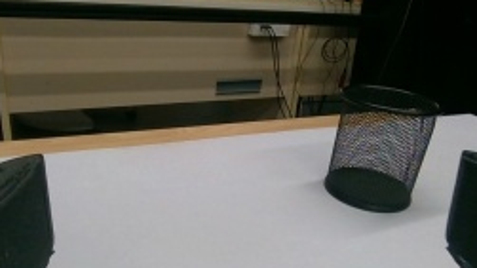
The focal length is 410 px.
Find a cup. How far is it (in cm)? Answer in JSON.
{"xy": [388, 116], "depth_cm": 34.5}
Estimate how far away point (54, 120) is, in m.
1.90
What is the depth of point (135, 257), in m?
0.29
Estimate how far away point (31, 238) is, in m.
0.08
